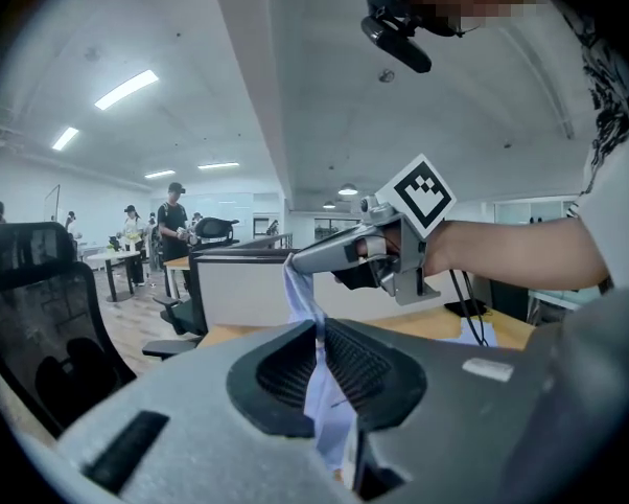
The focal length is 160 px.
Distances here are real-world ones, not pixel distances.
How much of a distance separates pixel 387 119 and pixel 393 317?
3.837 meters

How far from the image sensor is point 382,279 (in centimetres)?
17.2

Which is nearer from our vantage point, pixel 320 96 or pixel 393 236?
pixel 393 236

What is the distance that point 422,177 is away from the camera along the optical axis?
134mm

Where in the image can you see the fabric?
[320,390]

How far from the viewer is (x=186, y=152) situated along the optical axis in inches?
140.35

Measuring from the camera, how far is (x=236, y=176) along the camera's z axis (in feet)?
14.998

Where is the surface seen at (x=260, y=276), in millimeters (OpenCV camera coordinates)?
(-177, 82, 503)

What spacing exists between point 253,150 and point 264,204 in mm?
1809

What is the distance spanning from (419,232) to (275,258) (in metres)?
0.442

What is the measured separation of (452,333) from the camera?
0.426 m

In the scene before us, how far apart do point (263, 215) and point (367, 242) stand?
210.20 inches

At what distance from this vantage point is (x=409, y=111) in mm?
2144

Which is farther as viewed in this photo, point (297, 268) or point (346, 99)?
point (346, 99)

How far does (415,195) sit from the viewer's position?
136 mm

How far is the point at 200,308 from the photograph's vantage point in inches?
19.43

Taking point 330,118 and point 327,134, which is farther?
point 327,134

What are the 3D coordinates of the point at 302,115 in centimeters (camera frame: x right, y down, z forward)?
(-25.6, -281.4, 260.3)
